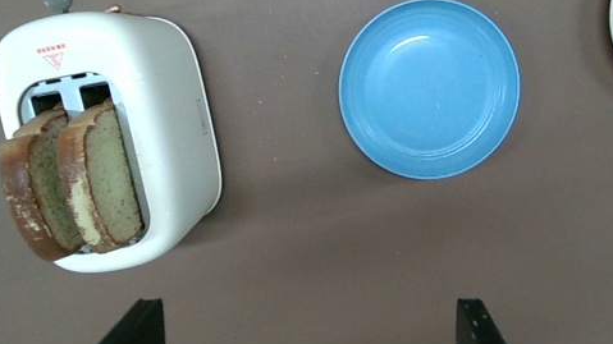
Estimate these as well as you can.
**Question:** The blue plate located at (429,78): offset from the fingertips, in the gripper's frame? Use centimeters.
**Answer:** Right 10.6 centimeters; up 7.6 centimeters; forward 40.4 centimeters.

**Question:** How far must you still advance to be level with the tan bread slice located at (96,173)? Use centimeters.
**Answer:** Approx. 19.7 centimeters.

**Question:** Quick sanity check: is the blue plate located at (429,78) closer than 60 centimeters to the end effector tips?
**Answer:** Yep.

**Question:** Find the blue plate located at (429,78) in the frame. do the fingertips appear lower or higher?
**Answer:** Lower.

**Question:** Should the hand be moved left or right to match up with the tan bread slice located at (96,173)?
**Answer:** Left.

